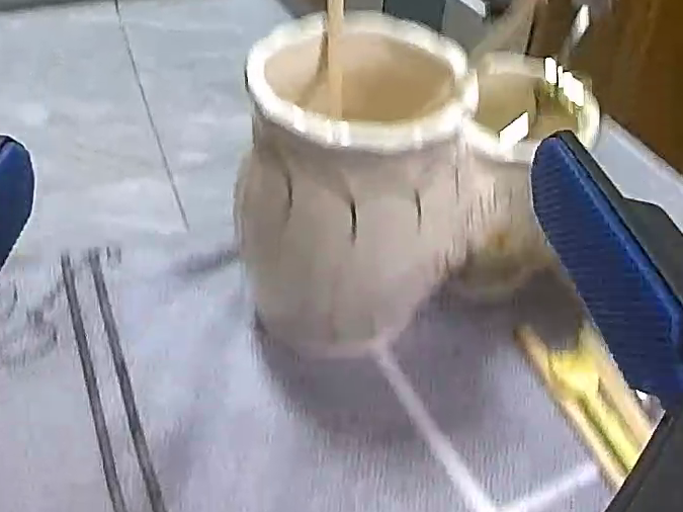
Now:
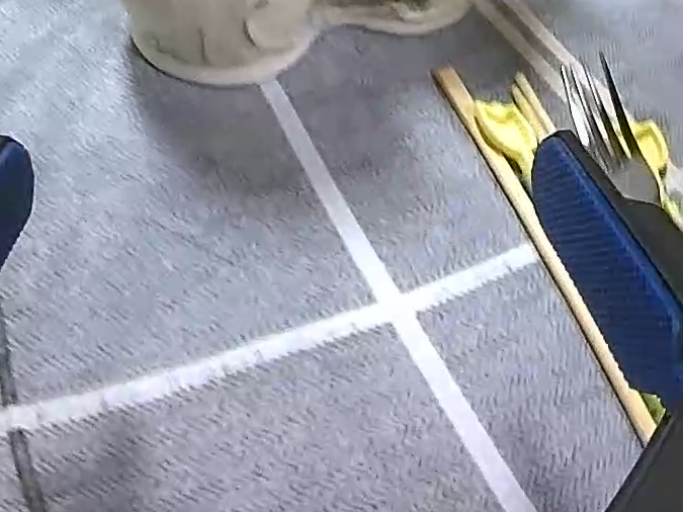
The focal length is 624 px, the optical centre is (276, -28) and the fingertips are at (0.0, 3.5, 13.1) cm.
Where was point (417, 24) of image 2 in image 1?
[499, 290]
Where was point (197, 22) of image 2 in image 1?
[332, 320]
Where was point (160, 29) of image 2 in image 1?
[290, 316]
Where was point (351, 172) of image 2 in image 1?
[452, 419]
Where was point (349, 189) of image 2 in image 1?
[452, 434]
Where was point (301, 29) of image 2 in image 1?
[408, 308]
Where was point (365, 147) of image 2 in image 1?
[462, 398]
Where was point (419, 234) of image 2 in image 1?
[509, 463]
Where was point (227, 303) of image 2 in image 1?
out of view
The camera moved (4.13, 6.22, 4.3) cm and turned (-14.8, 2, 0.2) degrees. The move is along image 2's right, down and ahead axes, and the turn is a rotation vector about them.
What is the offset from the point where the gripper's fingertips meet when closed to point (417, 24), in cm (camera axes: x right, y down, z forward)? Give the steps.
Match in image 1: (499, 290)
Lens distortion: too large to triangulate
Estimated depth ≈ 25.5 cm
Right of the camera ≈ 5.9 cm
Down from the camera ≈ 2.2 cm
From the fingertips = (right, down, depth) − fingertips = (5.9, 2.2, 25.5) − (0.0, 3.5, 13.1) = (5.9, -1.3, 12.4) cm
Would the fingertips close on that exact spot? no
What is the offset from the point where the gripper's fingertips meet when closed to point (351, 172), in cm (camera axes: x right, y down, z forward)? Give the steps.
Match in image 1: (452, 419)
Lens distortion: too large to triangulate
Estimated depth ≈ 20.5 cm
Right of the camera ≈ 2.6 cm
Down from the camera ≈ 6.8 cm
From the fingertips = (right, down, depth) − fingertips = (2.6, 6.8, 20.5) − (0.0, 3.5, 13.1) = (2.6, 3.3, 7.4) cm
Would the fingertips close on that exact spot? no
